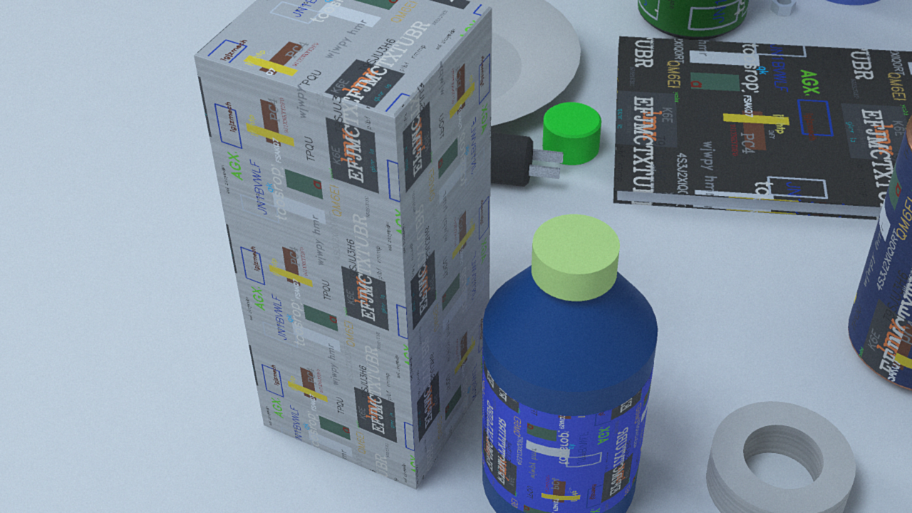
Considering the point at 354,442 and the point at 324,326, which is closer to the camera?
the point at 324,326

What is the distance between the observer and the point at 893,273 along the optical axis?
52.4 centimetres

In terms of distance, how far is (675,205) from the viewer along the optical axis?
2.118 ft

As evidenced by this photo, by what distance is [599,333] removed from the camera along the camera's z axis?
437 mm

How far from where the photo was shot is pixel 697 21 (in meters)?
0.74

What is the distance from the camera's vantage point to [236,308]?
598 mm

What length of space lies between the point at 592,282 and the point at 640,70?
1.037 ft

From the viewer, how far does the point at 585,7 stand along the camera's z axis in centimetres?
77.9

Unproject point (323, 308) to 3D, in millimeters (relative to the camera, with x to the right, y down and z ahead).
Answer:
(-49, 20, 469)

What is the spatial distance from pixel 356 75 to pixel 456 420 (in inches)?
7.56

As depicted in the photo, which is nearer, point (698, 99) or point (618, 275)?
point (618, 275)

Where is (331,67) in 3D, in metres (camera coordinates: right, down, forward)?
(-0.040, -0.061, 0.405)

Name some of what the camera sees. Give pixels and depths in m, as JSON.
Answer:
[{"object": "bottle", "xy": [566, 376], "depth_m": 0.438}, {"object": "box", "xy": [358, 216], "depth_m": 0.425}]

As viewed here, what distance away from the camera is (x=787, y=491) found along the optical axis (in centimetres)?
49.7

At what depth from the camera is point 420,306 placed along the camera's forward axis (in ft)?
1.50

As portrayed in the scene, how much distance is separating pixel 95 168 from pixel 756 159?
0.35 meters

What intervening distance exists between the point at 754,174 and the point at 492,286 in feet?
0.50

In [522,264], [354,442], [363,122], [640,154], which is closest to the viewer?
[363,122]
